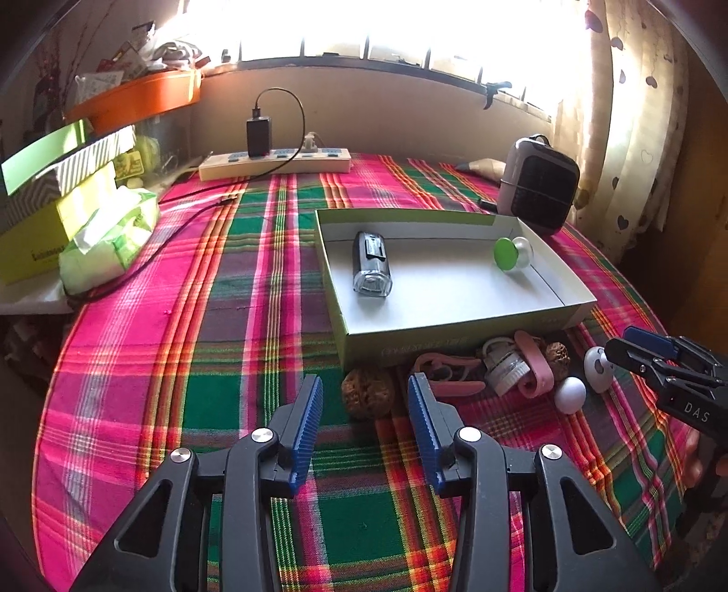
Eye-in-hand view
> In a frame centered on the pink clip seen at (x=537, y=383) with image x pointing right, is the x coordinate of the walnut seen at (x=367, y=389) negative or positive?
Negative.
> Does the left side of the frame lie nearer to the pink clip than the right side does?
No.
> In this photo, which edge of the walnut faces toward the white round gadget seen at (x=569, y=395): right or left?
Right.
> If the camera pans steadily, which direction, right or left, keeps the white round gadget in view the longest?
Right.
